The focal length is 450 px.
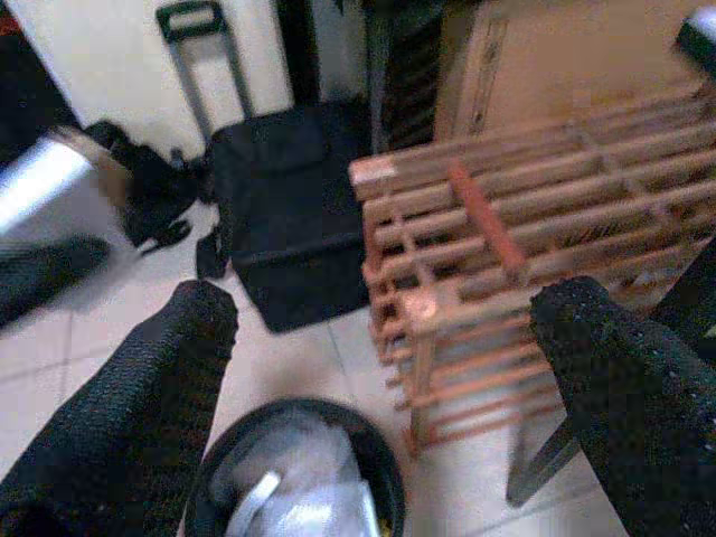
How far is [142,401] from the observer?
0.209ft

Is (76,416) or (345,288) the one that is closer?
(76,416)

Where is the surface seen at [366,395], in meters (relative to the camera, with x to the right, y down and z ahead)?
(0.017, 0.234, 0.805)

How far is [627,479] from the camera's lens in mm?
74

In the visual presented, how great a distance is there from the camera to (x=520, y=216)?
0.486 meters

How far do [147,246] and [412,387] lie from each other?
0.815 meters

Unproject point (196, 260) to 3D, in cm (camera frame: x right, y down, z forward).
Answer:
(-36.3, -0.8, 102.4)

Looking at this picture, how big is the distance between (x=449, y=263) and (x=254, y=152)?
0.611 meters

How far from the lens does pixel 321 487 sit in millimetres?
594

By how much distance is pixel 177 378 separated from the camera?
73 mm

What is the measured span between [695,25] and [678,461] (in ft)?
0.741

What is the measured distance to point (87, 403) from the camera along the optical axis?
0.061 meters

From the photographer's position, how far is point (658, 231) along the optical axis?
0.437 meters

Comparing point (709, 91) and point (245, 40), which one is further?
point (245, 40)

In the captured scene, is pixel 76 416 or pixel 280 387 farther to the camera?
pixel 280 387

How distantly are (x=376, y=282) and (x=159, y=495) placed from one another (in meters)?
0.603

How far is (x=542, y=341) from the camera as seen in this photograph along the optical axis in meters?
0.102
